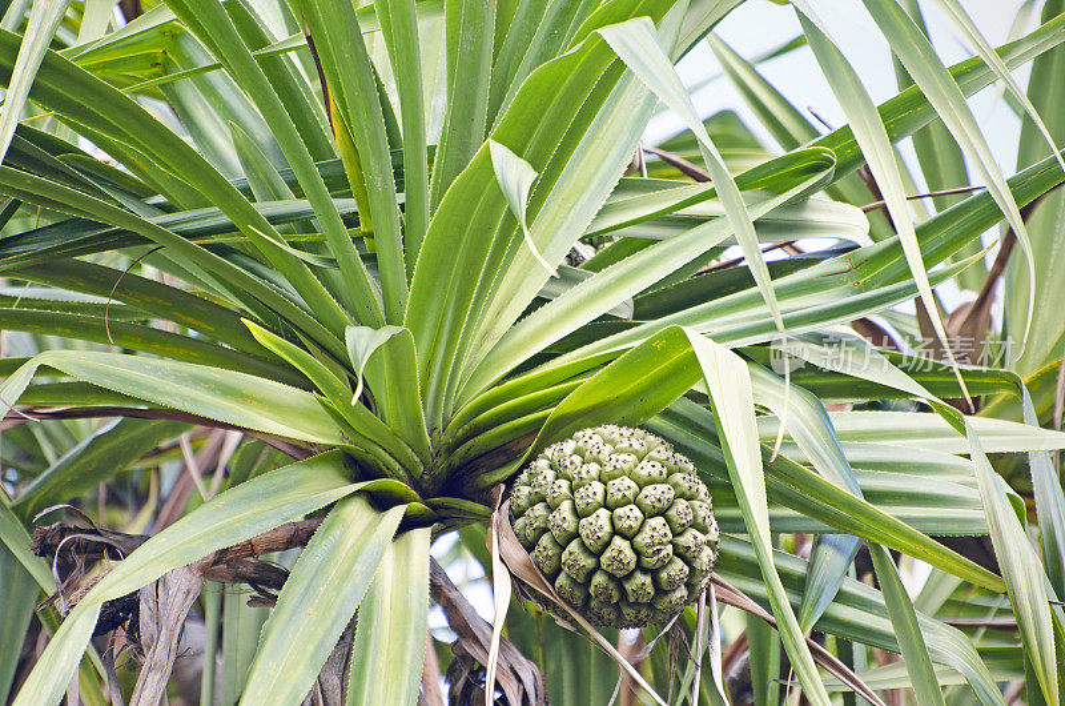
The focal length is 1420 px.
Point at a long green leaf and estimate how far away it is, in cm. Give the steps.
Pixel: (678, 100)
Edge pixels: (627, 23), (782, 327)
Span in the image = √((782 − 627)² + (327 − 23)²) = 341 px
True span ≈ 29.0 cm
Depth = focal length × true span ÷ span in the image = 1420 × 29.0 ÷ 341 = 120.8 cm
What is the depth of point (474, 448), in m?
1.541
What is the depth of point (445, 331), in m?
1.495
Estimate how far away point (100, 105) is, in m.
1.419
